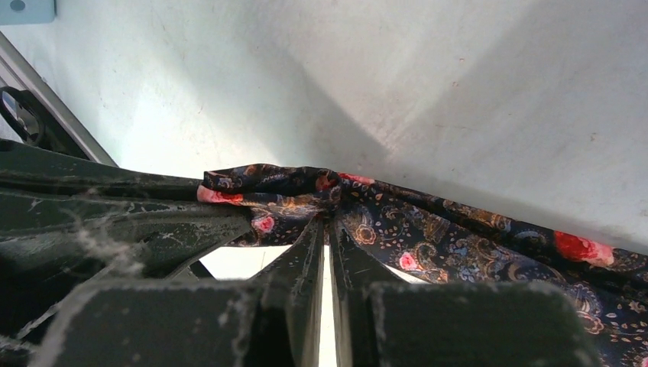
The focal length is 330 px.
Length of the straight line joining pixel (390, 111) and pixel (525, 229)?
A) 3.4 centimetres
B) 27.0 centimetres
C) 6.8 centimetres
D) 13.6 centimetres
C
Do you think pixel (207, 25) or pixel (406, 321) is closer to the camera?
A) pixel (207, 25)
B) pixel (406, 321)
B
the camera and pixel (521, 216) more than 6 centimetres apart?
A) Yes
B) No
A
What distance is pixel (165, 146) from the camera at?
A) 11.9 centimetres
B) 44.5 centimetres
C) 86.1 centimetres
D) 23.0 centimetres
D
distance from camera to pixel (525, 229)?
A) 7.9 centimetres
B) 3.4 centimetres
C) 5.2 centimetres
D) 12.0 centimetres
D
So how far away from us is pixel (390, 111) in this picture?
A) 8.8 centimetres
B) 20.8 centimetres
C) 13.5 centimetres
C
Is pixel (396, 244) less than 20 centimetres out from the lens?
A) Yes
B) No
A
From pixel (521, 216), how far is pixel (406, 321)?
A) 10.8 centimetres
B) 7.7 centimetres
A
